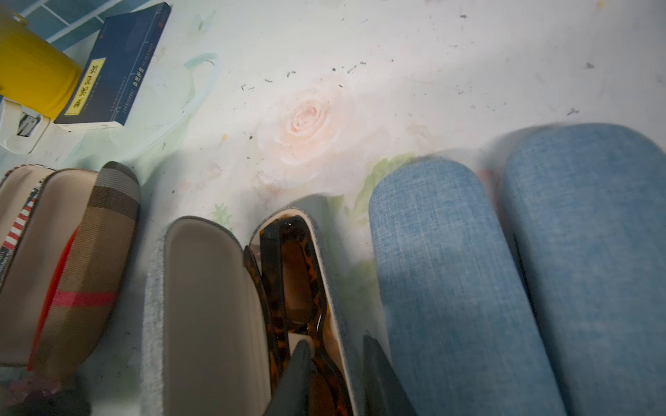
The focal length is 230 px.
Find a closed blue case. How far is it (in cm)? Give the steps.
Position in the image: (504, 270)
Edge pixels: (386, 324), (520, 278)
Size in the image = sqrt((520 - 386)^2 + (324 - 278)^2) = 142 px
True size: about 6.1 cm
Depth = focal length * true size / size in the image = 230 * 6.1 / 142 = 9.9 cm
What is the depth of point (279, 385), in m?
0.072
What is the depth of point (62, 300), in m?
0.164
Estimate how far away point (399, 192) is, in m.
0.126
